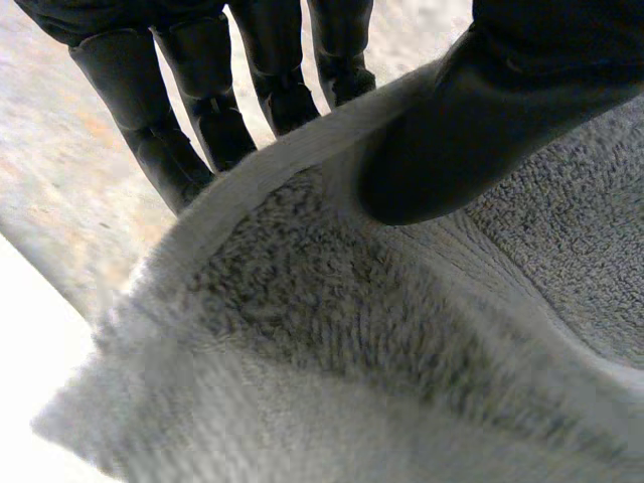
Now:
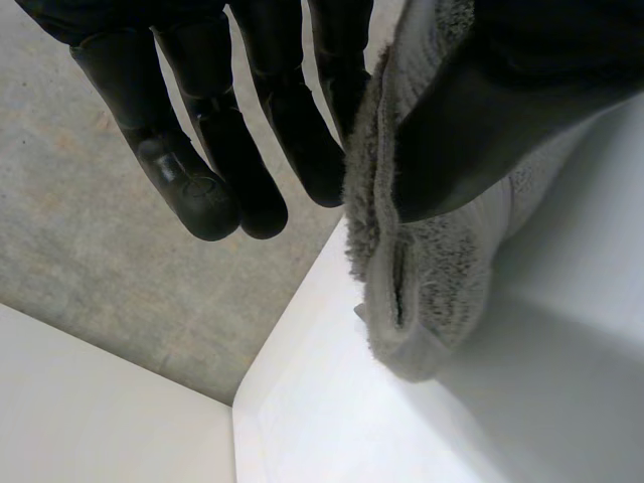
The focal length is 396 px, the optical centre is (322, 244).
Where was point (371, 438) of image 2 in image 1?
out of view
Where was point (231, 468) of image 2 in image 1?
out of view
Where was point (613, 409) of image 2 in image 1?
out of view
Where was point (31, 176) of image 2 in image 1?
[144, 205]
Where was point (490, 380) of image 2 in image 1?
out of view
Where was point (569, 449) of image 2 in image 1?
out of view
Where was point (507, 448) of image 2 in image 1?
out of view
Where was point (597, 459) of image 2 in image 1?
out of view
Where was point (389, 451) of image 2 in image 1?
out of view
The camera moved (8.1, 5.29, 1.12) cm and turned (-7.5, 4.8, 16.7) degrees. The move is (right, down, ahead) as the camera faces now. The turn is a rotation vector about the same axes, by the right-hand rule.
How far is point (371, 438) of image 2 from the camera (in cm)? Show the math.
In image 1: out of view, so can't triangulate
Estimated depth ≈ 31.2 cm
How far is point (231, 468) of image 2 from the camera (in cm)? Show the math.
In image 1: out of view, so can't triangulate
Estimated depth ≈ 53.4 cm
